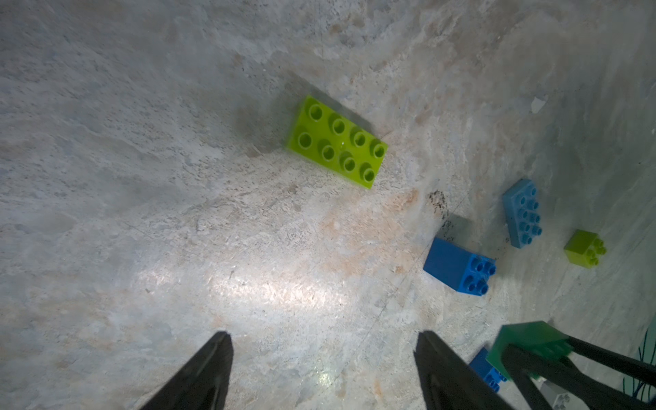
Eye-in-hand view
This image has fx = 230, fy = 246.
Question: checking depth order, the spot at (561, 355) or the spot at (119, 301) nearer the camera?
Answer: the spot at (119, 301)

Question: checking depth order, the spot at (432, 110) or the spot at (279, 27) nearer the camera?
Answer: the spot at (279, 27)

Question: checking depth order, the spot at (469, 255) or the spot at (386, 358) nearer the camera?
Answer: the spot at (469, 255)

